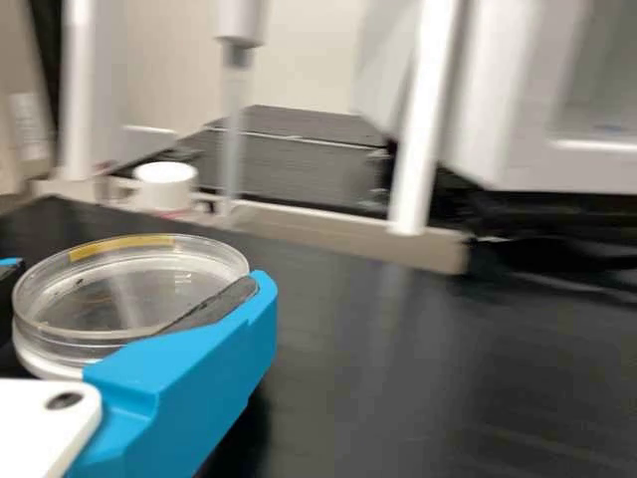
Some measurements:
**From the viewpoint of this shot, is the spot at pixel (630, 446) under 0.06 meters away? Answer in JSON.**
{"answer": false}

